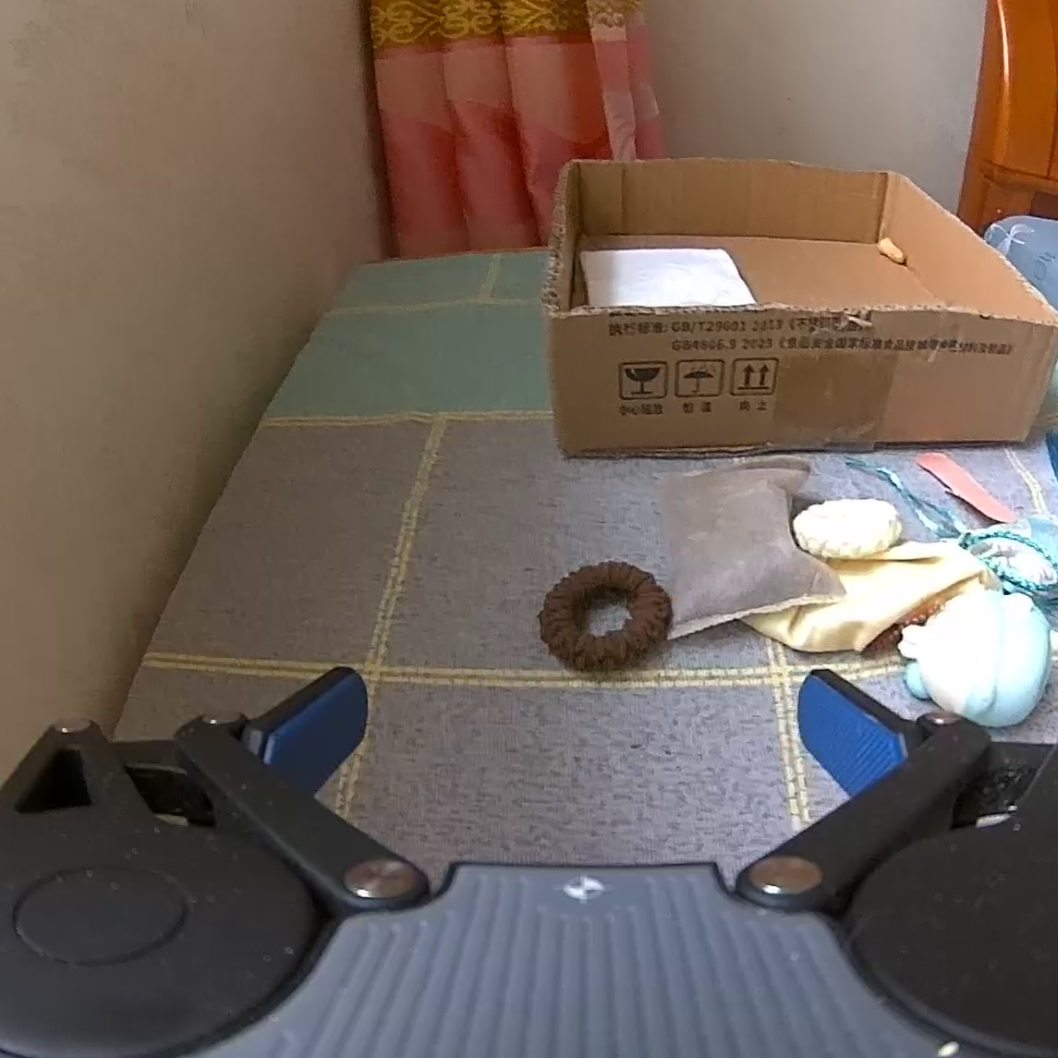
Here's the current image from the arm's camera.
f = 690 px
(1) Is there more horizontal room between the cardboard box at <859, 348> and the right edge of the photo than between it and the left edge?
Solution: no
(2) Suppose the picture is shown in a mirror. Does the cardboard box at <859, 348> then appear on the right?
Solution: no
